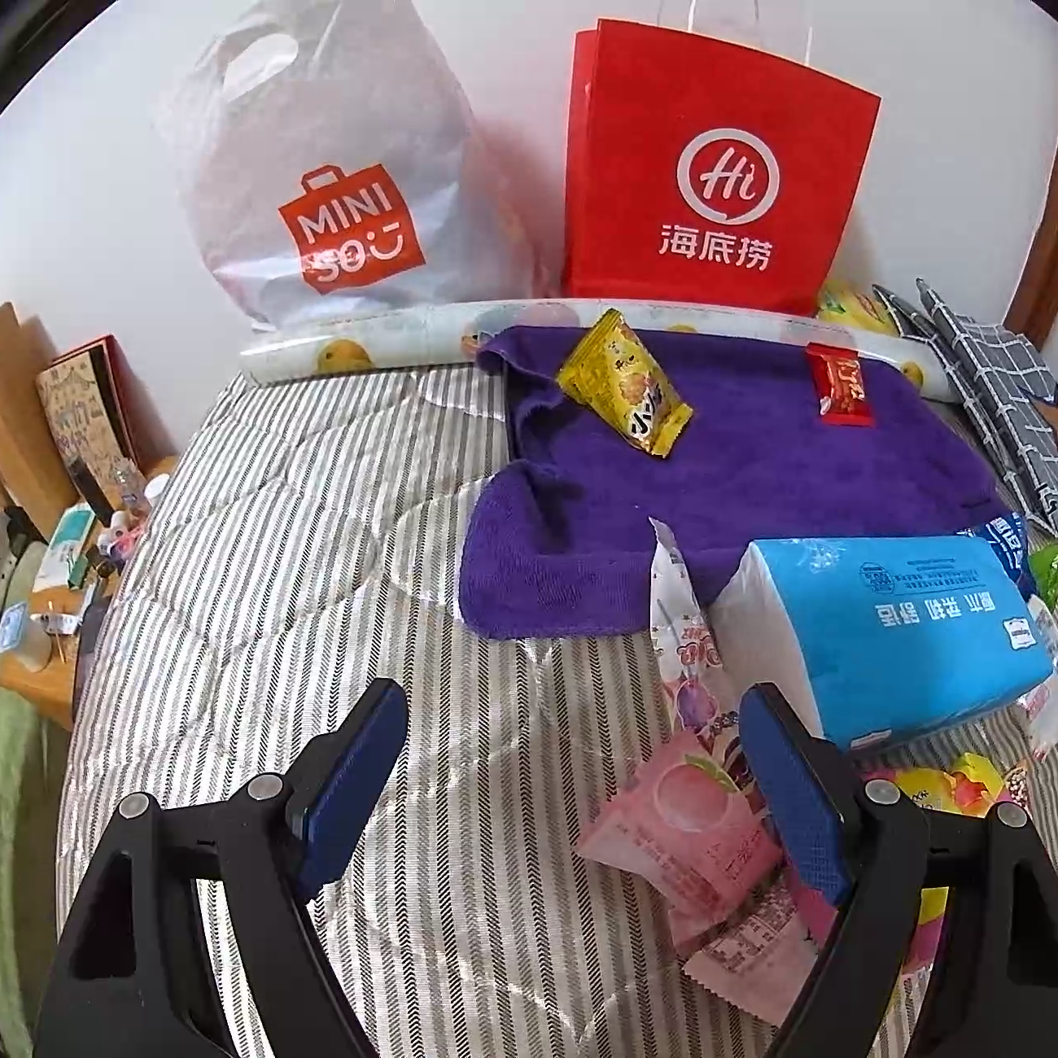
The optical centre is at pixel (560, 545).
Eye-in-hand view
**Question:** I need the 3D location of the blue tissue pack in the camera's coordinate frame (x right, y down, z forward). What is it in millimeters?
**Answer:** (120, 27, 155)

